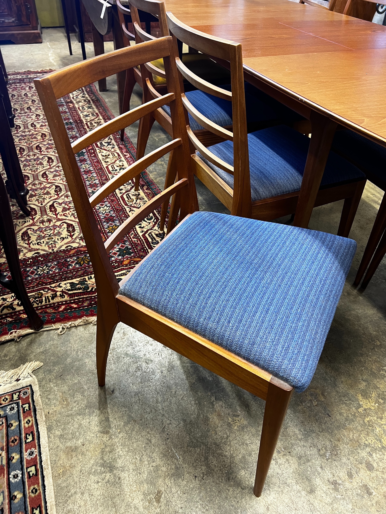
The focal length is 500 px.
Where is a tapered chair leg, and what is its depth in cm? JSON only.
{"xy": [270, 428], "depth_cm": 118.0}
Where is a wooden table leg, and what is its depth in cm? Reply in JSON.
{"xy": [314, 166], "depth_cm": 156.7}
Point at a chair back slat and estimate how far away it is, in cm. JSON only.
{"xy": [104, 66], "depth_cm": 112.7}
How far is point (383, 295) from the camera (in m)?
1.975
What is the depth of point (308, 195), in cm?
164.3
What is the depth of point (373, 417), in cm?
155.0
